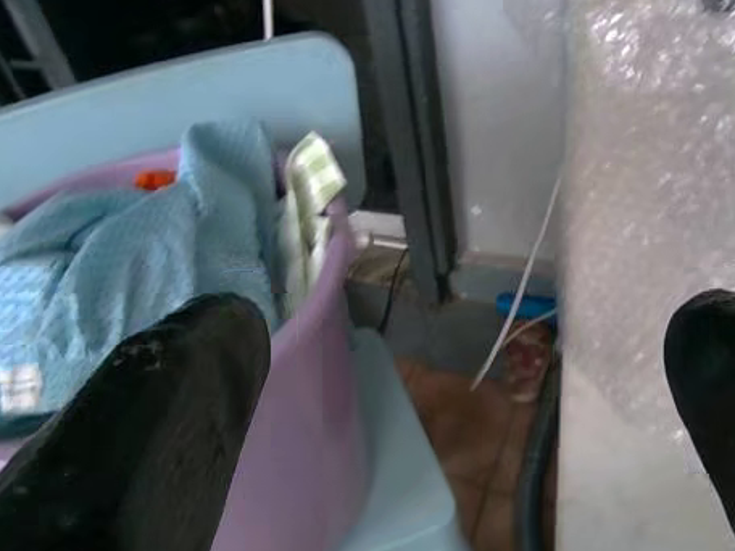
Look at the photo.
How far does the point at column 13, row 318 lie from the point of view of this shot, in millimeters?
389 millimeters
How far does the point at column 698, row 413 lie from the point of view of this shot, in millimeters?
89 millimeters
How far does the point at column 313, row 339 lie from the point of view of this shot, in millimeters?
377 millimeters
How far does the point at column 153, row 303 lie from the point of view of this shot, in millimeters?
400 millimeters
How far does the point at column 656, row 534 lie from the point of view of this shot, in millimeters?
529 millimeters
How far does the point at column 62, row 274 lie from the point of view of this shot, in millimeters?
408 millimeters
